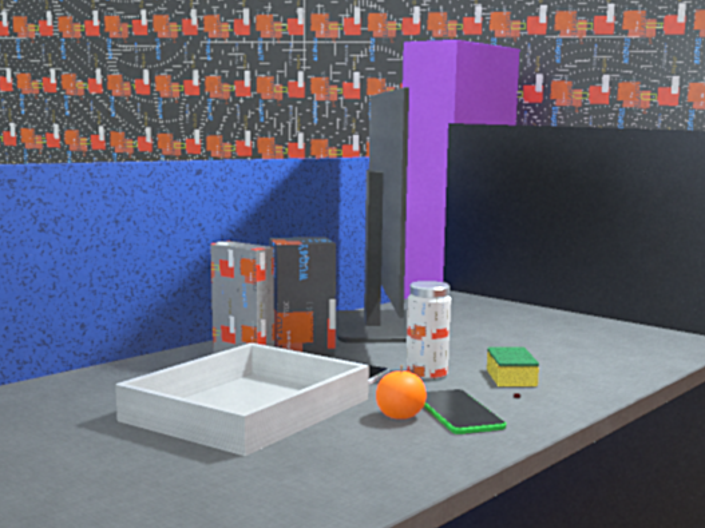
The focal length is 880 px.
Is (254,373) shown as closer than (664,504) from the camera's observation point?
Yes

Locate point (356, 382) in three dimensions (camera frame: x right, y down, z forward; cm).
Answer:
(0.5, 15.6, 114.4)

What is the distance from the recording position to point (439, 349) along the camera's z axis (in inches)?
49.15

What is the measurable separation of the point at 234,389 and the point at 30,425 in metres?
0.261

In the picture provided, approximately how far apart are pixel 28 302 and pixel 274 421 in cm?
59.5

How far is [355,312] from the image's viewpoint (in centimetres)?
166.2

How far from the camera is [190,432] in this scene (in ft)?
3.329

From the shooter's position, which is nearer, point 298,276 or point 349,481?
point 349,481

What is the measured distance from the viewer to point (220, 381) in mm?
1219

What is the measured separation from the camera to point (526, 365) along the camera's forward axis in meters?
1.222

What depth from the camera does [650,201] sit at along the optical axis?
1590 millimetres

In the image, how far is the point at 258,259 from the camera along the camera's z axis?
4.189 ft

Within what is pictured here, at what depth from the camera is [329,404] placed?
3.600 ft

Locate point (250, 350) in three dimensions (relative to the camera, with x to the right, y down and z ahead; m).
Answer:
(-0.145, 0.125, 1.267)

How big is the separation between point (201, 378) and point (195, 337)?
48.1cm

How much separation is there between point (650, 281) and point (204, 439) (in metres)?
0.958

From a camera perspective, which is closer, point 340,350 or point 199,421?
point 199,421
